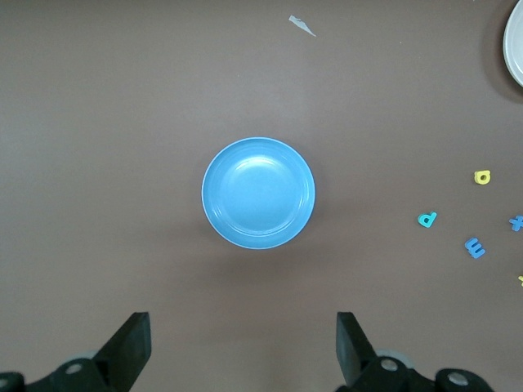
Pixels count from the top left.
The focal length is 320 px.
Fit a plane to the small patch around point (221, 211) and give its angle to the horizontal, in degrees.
22°
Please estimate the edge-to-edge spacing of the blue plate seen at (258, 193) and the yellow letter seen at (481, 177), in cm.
29.8 cm
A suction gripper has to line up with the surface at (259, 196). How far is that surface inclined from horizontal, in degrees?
2°
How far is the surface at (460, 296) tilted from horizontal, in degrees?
0°
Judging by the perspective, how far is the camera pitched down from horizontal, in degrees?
82°
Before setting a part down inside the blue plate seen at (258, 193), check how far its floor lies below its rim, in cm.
1.9 cm
